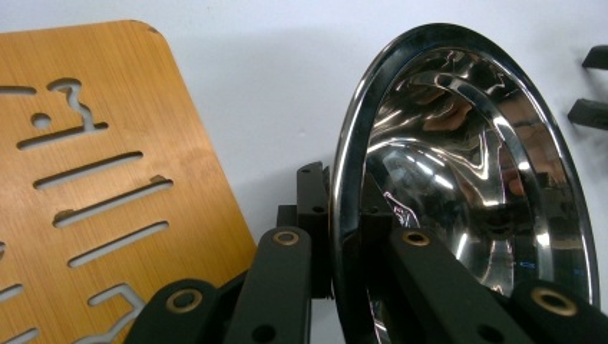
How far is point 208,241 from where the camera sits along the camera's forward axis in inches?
5.09

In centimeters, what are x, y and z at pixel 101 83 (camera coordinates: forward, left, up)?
(12.4, 8.1, 3.5)

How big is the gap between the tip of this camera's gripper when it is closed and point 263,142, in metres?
0.055

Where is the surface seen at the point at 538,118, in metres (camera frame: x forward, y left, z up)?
(0.144, -0.109, 0.025)

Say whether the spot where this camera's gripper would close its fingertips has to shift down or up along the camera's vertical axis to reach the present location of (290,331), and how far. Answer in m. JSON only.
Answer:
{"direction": "down", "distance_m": 0.017}

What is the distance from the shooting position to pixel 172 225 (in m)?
0.124

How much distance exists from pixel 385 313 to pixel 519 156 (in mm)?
128

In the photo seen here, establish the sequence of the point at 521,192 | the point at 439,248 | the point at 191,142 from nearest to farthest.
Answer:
the point at 439,248 → the point at 191,142 → the point at 521,192

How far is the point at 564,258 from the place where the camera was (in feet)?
0.450

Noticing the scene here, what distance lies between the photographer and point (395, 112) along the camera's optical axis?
5.49 inches

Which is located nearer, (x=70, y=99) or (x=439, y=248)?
(x=439, y=248)

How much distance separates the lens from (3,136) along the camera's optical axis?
107mm

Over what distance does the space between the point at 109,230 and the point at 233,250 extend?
0.154 feet

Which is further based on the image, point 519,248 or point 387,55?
point 519,248

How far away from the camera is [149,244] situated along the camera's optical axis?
0.119m

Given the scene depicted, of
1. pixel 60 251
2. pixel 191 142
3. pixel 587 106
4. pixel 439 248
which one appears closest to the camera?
pixel 439 248

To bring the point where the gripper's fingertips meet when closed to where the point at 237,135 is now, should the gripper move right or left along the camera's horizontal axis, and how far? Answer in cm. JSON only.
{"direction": "left", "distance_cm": 4.2}

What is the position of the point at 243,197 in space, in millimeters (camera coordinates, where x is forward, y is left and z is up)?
(144, 28, -11)

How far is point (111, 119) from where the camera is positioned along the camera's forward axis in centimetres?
12.3

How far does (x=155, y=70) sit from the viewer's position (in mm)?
134

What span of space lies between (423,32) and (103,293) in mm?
139

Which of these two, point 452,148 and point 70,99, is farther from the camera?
point 452,148

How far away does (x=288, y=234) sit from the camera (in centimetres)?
7.6

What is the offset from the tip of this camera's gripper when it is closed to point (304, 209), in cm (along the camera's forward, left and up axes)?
(-2.9, 0.9, -0.3)

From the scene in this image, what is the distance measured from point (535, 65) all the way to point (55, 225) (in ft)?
1.251

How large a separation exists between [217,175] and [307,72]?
0.080 m

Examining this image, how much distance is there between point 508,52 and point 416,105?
0.670 feet
